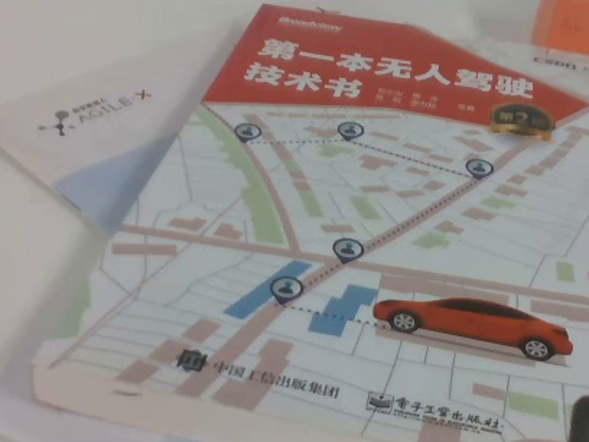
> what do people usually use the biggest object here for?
it's a book, so people normally read it to learn about something.
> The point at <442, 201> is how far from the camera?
33.7 cm.
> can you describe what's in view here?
a book with a red and white cover lies on a pale surface, with chinese text, a street map and an orange-red car printed on it. partly under it is a whitish printed item with an agile-x logo, and a bit of something orange shows in the top right corner.
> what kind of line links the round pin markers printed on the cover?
the pins are linked by a dotted line.
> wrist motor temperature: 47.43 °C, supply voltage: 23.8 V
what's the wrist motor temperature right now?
47.43 °c
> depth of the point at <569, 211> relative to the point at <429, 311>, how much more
4.4 cm.
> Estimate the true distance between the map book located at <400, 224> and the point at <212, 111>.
10.9 cm.
